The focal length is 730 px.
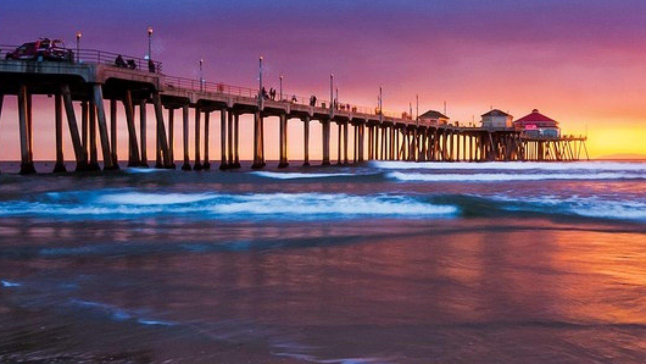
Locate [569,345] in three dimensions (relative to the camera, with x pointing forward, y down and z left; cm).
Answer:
(474, 113, -170)

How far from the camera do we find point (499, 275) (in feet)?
26.8

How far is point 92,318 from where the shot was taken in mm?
6164

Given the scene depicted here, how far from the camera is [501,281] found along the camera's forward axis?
7688mm

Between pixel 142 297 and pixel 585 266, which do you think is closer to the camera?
pixel 142 297

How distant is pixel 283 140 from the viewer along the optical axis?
6649 cm

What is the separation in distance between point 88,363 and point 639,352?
11.6 ft

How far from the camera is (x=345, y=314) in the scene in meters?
6.09

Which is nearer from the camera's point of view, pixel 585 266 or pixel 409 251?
pixel 585 266

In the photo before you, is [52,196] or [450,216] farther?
[52,196]

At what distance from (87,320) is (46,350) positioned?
99 centimetres

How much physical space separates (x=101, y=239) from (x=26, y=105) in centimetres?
2895

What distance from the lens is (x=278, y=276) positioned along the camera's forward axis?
8377mm

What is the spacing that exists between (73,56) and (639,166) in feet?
192

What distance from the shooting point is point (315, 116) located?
2483 inches

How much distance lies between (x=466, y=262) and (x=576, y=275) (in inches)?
65.7

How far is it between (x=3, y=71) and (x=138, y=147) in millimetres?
10067

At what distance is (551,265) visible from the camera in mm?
8848

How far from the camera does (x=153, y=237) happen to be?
13260 mm

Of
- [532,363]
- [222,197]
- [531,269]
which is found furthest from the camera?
[222,197]

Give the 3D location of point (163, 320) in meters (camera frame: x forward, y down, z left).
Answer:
(6.00, 1.12, 1.23)

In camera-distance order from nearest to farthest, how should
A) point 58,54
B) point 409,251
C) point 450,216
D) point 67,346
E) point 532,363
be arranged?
point 532,363 < point 67,346 < point 409,251 < point 450,216 < point 58,54

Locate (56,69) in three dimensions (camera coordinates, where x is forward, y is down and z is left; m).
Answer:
(38.35, -5.23, 12.55)
